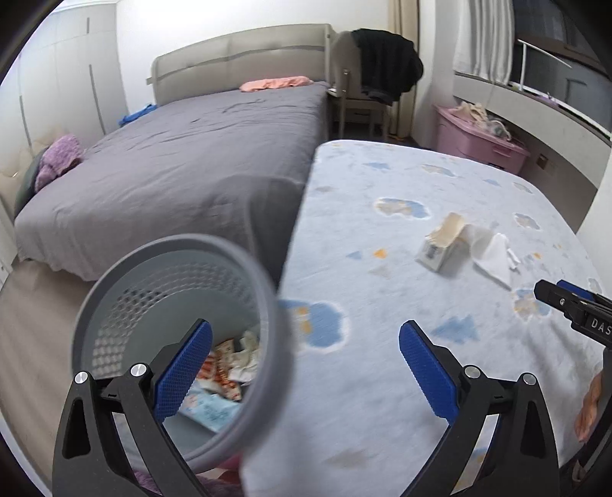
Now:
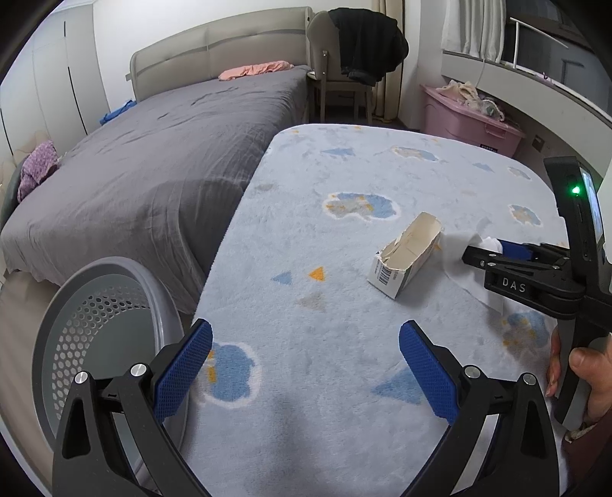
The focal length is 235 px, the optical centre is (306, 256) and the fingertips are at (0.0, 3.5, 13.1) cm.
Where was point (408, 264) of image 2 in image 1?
[447, 244]
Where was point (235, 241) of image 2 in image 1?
[308, 227]
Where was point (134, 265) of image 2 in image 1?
[220, 240]
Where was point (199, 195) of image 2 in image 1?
[266, 190]
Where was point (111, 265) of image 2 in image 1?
[188, 239]
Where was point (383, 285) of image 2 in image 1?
[429, 261]
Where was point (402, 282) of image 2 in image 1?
[442, 259]
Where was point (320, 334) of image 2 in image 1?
[389, 294]
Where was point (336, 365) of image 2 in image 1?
[404, 315]
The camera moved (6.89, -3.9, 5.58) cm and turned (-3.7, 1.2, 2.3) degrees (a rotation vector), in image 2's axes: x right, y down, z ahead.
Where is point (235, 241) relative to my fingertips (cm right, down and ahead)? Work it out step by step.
Same point in image 1: (308, 227)
Lens distortion: small
With the camera's turn undone = (308, 227) rotated by (3.7, -1.2, -2.3) degrees = (302, 211)
Shift in x = 302 - 235 = 67 px
Pixels from centre = 302 - 306 = -4 px
Depth = (focal length * move right - pixels from centre * move ahead) / shift = (235 * 6.89 - (-4) * 5.58) / 67 = (1619.15 - (-22.32)) / 67 = 1641.47 / 67 = 24.5 cm
Right of the camera ≈ -7.7 cm
Down from the camera ≈ -1.6 cm
Offset = (right, down, depth) - fingertips = (-7.7, -1.6, 24.5) - (0.0, 3.5, 13.1) = (-7.7, -5.1, 11.4) cm
Between the fingers? no
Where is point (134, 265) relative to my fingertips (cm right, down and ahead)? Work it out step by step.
Same point in image 1: (220, 240)
Lens distortion: too large to triangulate
Depth by eye ≈ 18.8 cm
Right of the camera ≈ -17.1 cm
Down from the camera ≈ 1.0 cm
Offset = (right, down, depth) - fingertips = (-17.1, 1.0, 18.8) - (0.0, 3.5, 13.1) = (-17.1, -2.5, 5.7) cm
Between the fingers? no
